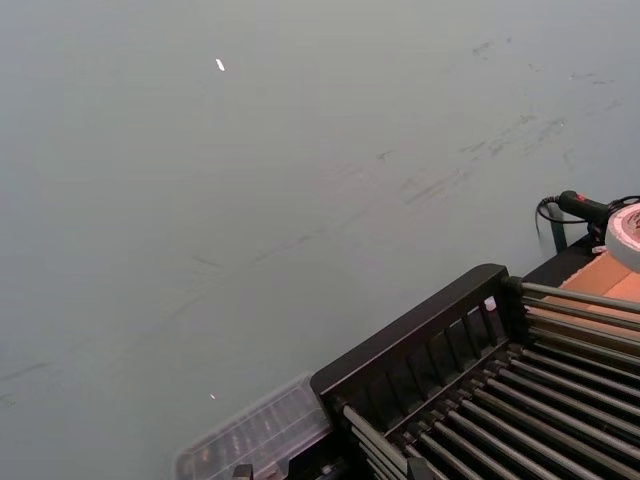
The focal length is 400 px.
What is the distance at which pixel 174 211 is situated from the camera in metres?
0.407

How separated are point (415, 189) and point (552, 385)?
25.9cm

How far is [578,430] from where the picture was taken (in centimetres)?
32.2

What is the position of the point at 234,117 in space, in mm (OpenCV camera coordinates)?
(-88, -122, 394)

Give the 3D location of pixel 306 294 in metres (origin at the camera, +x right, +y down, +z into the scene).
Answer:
(-0.021, 0.066, 0.485)

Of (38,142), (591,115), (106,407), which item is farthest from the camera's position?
(591,115)

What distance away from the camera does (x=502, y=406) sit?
37.9cm

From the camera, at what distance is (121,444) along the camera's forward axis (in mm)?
455

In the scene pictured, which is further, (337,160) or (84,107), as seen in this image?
(337,160)

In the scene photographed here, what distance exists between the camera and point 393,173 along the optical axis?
48.2cm

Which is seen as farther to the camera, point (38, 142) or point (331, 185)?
point (331, 185)

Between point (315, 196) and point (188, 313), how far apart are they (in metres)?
0.194

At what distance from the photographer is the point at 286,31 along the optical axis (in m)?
0.377

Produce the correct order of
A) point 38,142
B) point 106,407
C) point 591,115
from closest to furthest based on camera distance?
point 38,142, point 106,407, point 591,115

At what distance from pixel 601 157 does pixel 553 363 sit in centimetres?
40.1

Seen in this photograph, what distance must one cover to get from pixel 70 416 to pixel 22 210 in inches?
9.13

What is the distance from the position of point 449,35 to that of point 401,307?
0.339m

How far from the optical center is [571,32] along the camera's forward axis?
520 mm

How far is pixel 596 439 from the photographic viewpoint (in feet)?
1.010

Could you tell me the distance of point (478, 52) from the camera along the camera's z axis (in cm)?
47.2

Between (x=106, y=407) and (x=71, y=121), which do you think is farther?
(x=106, y=407)

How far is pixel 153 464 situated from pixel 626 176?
832 millimetres

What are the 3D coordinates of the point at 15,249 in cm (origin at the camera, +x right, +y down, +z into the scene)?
(-29.3, 0.9, 37.4)
